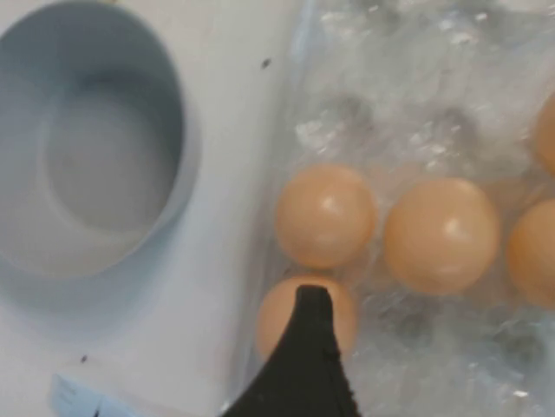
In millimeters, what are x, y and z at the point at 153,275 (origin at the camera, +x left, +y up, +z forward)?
(69, -35, 292)

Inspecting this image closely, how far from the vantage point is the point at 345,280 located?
0.259 metres

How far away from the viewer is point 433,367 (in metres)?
0.248

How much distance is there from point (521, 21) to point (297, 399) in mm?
233

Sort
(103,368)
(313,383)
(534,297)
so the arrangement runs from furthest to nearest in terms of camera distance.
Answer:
(103,368) → (534,297) → (313,383)

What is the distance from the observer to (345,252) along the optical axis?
22.5 centimetres

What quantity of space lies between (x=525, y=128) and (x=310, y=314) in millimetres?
187

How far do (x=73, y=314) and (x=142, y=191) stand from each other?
84mm

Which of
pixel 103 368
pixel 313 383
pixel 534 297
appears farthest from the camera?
pixel 103 368

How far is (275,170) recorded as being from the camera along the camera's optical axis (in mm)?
274

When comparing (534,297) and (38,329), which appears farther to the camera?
(38,329)

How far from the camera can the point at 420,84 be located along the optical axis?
0.830 feet

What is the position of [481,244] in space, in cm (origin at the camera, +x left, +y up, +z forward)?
(-7.8, -1.2, 20.4)

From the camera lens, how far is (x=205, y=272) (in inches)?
11.18

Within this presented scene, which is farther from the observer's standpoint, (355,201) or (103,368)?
(103,368)

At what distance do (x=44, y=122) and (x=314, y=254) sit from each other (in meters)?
0.173

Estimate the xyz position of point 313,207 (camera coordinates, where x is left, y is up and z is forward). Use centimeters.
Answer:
(-1.4, 0.2, 22.1)

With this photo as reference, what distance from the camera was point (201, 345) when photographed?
0.286 meters

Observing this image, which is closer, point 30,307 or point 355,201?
point 355,201

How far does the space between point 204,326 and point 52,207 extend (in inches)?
4.12

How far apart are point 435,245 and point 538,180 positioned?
2.74 inches

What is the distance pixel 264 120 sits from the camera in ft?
0.903

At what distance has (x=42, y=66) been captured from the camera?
0.277m
